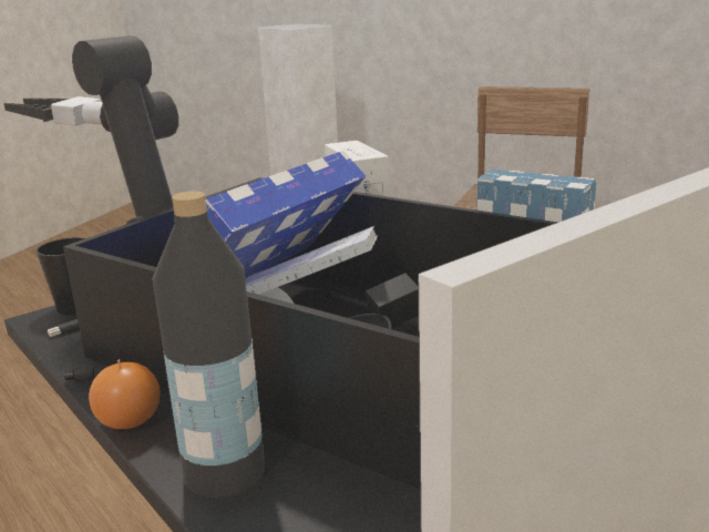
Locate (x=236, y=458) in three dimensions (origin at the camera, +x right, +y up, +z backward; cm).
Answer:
(-12.0, -19.6, -74.9)

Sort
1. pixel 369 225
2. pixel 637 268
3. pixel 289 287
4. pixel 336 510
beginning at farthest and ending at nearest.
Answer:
pixel 289 287
pixel 369 225
pixel 336 510
pixel 637 268

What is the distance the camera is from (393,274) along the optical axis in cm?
118.3

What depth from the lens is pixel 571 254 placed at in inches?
13.91

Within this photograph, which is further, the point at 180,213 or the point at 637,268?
the point at 180,213

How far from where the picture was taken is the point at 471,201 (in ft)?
9.185

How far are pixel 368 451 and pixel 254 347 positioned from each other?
6.86 inches

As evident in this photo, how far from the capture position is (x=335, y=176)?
1.081 m

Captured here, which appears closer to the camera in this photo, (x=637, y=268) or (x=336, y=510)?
(x=637, y=268)

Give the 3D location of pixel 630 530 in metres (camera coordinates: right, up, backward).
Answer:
(0.182, -0.174, -0.484)

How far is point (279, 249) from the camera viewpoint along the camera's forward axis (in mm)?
1123

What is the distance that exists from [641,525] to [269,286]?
1.941 feet

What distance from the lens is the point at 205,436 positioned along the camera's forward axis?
0.731 m

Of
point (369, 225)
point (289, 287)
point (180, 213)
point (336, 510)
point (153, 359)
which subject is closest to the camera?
point (180, 213)

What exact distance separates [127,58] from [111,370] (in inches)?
20.62

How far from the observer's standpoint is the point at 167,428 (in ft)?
2.891

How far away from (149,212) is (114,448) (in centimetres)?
44.7

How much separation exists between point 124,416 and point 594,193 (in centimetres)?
69.9

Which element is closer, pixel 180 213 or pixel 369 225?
pixel 180 213

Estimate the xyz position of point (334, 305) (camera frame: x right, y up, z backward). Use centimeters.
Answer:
(-3.3, -6.3, -118.2)

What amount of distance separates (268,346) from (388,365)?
16.0 centimetres

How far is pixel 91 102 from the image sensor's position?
1.326m

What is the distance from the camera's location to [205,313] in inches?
26.90
